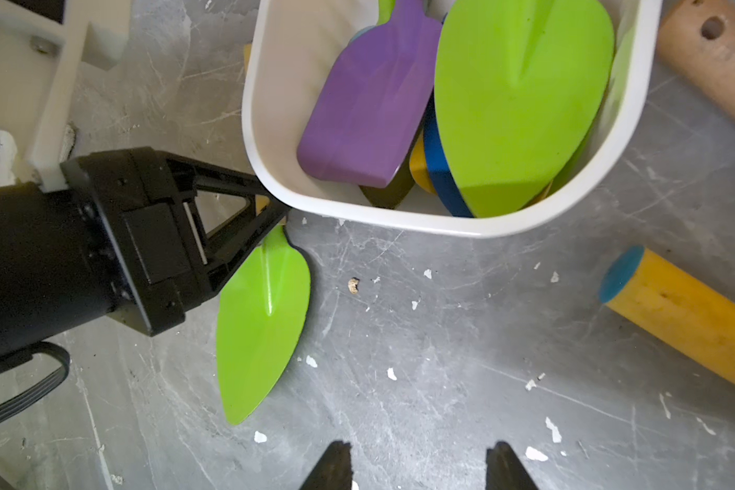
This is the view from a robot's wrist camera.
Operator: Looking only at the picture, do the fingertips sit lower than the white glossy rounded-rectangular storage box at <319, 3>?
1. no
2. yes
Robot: 2
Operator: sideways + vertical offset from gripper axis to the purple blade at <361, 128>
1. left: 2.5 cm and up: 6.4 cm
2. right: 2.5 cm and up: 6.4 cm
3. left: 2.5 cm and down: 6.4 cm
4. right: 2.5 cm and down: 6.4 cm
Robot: 1
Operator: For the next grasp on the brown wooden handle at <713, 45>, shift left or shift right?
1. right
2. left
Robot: 1
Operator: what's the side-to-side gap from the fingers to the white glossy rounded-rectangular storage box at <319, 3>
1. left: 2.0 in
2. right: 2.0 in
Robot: 1
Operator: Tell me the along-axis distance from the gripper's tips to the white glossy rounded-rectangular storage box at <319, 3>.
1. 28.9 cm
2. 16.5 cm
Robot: 2
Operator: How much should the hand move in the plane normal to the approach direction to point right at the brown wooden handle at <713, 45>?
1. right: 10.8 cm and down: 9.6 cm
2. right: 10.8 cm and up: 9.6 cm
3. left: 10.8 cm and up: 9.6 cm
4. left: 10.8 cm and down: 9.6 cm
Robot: 2
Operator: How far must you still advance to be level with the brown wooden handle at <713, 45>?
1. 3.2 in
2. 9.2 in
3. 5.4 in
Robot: 1
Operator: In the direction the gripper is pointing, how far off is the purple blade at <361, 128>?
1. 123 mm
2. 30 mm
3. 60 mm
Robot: 1
